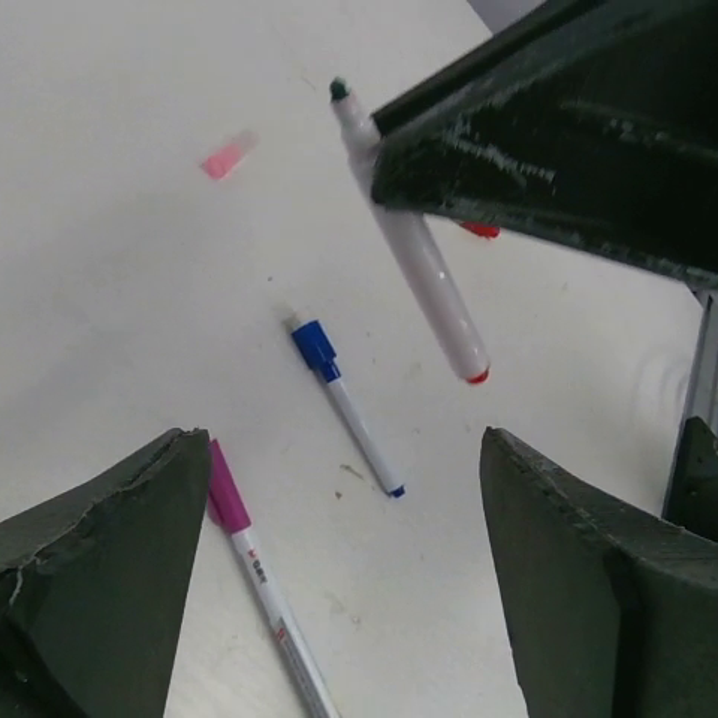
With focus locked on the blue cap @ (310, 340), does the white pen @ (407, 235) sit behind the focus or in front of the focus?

in front of the focus

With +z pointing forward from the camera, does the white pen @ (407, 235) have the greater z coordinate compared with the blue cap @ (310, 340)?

no

